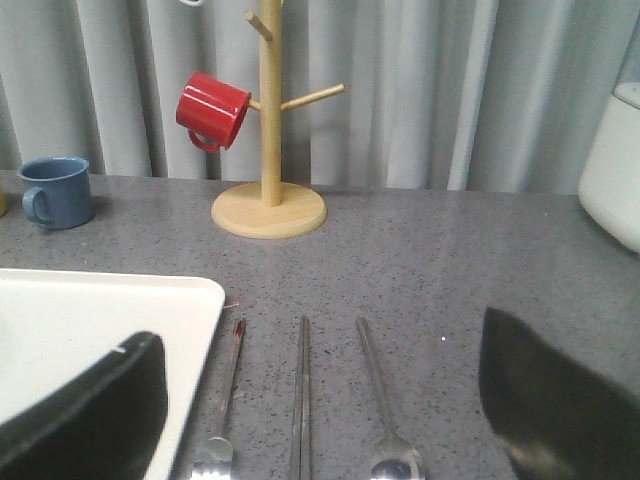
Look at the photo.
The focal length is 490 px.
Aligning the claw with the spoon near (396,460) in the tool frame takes 5 cm to the right and 19 cm down.
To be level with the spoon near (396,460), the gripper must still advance 16 cm.
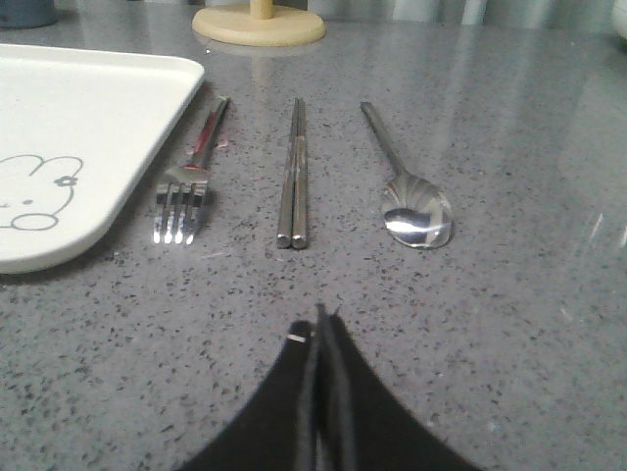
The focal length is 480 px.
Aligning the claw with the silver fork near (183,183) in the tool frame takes 7 cm to the left and 0 cm up.
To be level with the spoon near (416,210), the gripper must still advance 14 cm.
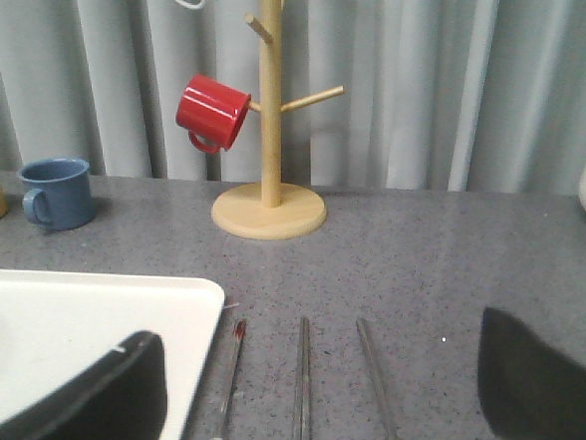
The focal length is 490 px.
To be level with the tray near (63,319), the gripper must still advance 28 cm.
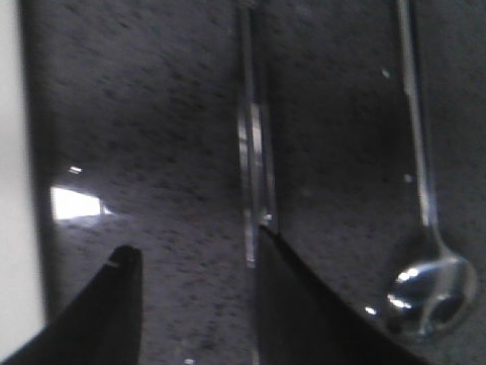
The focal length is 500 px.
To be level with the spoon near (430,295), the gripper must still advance 7 cm.
